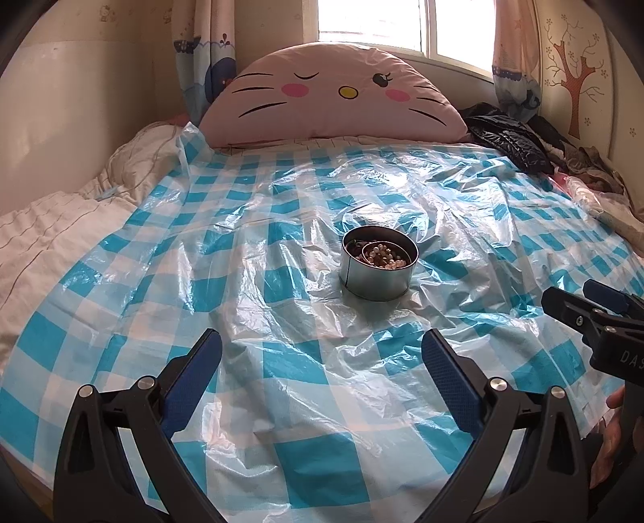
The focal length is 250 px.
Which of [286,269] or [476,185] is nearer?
[286,269]

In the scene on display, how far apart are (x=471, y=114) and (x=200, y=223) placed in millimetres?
1242

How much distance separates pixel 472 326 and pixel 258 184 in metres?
0.56

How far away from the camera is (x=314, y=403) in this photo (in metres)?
0.17

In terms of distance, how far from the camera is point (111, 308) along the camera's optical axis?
0.22 m

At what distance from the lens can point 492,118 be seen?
2.636ft

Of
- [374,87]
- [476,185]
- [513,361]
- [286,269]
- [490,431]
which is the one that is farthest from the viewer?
[374,87]

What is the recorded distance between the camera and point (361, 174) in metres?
0.61

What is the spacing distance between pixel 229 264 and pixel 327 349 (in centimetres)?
18.3

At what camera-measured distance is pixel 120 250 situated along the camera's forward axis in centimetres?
30.2

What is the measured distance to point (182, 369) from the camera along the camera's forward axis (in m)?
0.07

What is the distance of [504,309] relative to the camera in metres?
0.25

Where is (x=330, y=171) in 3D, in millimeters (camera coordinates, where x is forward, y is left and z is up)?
(656, -28, 251)

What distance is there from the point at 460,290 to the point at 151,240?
48.4 centimetres

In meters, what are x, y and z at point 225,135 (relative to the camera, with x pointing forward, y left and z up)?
(0.781, 0.347, 0.465)

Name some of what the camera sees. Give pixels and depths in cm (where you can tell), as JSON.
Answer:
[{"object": "pink cat-face pillow", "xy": [334, 101], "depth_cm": 77.0}, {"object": "beaded bracelet", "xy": [384, 257]}, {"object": "blue-and-white checked plastic sheet", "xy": [282, 362], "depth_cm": 20.7}, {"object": "white quilt", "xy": [48, 233]}]

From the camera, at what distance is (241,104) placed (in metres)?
0.73

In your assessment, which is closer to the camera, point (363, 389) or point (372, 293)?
point (363, 389)
